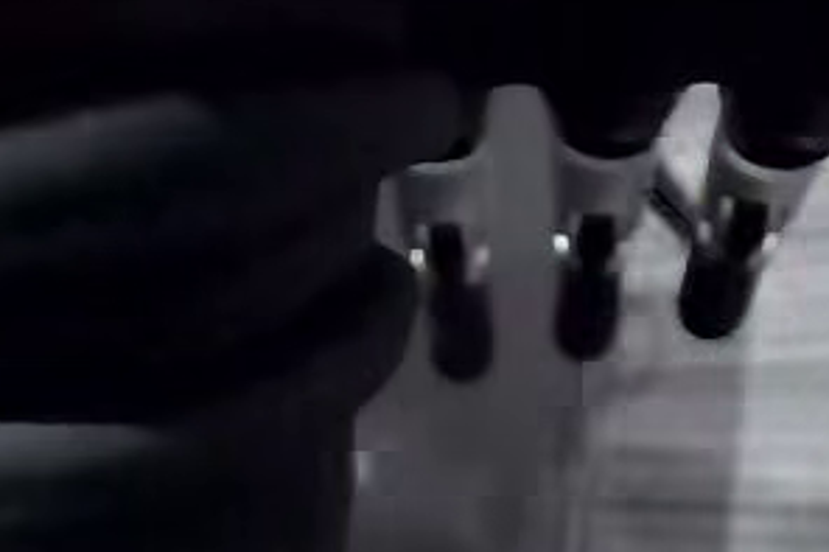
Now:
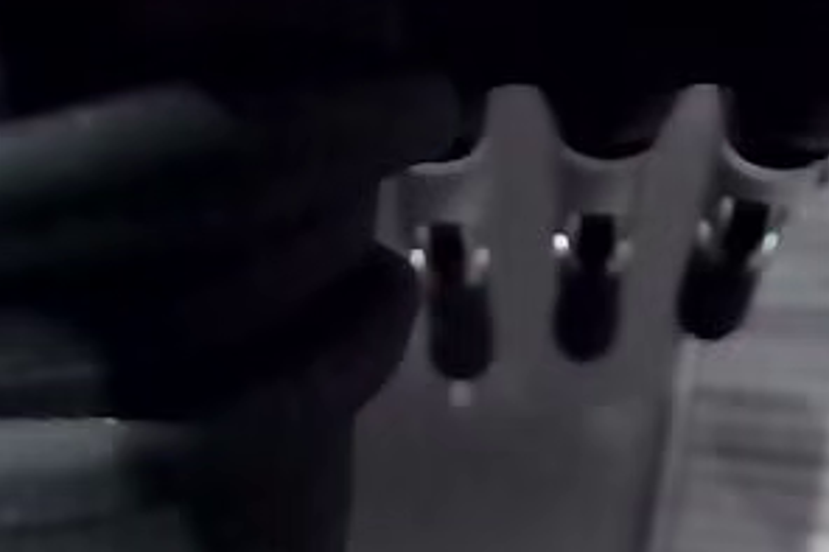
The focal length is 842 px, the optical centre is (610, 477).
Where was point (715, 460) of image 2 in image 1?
[627, 515]
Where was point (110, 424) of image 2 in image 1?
on the gripper
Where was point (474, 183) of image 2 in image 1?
on the gripper
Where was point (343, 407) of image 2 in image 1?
on the gripper
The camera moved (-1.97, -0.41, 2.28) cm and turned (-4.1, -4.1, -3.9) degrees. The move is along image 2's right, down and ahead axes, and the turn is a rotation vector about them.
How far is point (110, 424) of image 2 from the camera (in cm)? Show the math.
In image 1: it moves with the camera, so can't triangulate
Depth: about 5.2 cm
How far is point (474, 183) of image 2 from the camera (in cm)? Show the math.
In image 1: it moves with the camera, so can't triangulate
Depth: about 12.1 cm
